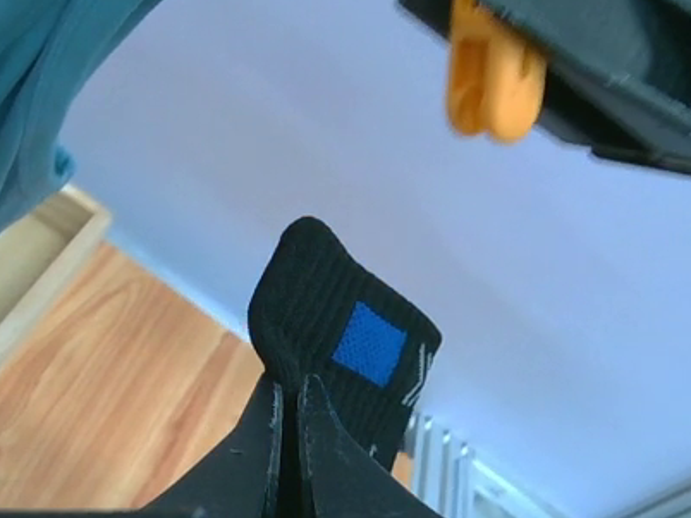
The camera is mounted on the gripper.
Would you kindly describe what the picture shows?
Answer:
A dark gripper at the bottom edge holds a black ribbed fabric item with a blue patch, with a wood-grain surface, a pale wall, teal fabric and a black object with an orange part around it.
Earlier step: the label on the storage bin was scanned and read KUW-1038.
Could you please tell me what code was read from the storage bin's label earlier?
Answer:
The code read from the label was KUW-1038.
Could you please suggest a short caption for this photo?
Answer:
Black knit fabric held by a gripper
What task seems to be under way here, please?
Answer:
Picking up or moving a knit garment
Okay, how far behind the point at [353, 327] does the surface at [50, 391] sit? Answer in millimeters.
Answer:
About 360 millimeters
